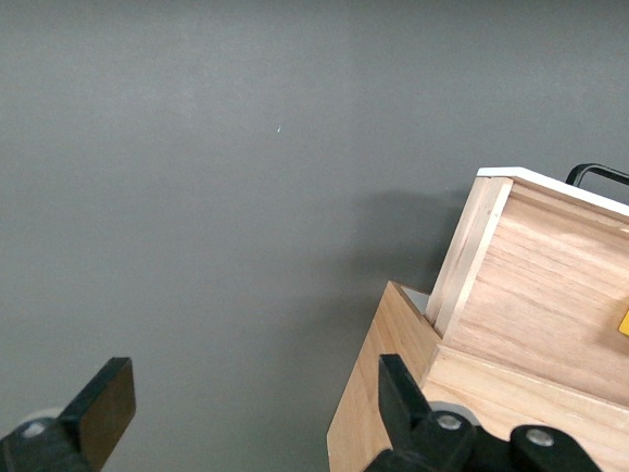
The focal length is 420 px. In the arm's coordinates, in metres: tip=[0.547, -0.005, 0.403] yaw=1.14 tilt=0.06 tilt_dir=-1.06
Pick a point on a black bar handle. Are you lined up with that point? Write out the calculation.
Black bar handle: at (579, 171)
Spot straight below the gripper: (288, 228)
Offset right in the picture: about 0.293 m
Offset up in the picture: about 0.072 m
Picture right, in the arm's axes = (cos(yaw), sin(yaw)) = (cos(1.14), sin(1.14)) = (0.418, 0.909)
Picture up, in the arm's axes = (-sin(yaw), cos(yaw)) = (-0.909, 0.418)
Move = offset right * picture right + offset up * picture up = 0.293 * (0.418, 0.909) + 0.072 * (-0.909, 0.418) = (0.057, 0.296) m
Goal = tip + move = (0.547, -0.005) + (0.057, 0.296) = (0.604, 0.291) m
Distance to move = sqrt(0.057^2 + 0.296^2) = 0.301 m
Lined up (within 0.02 m)? 0.301 >= 0.02, so no
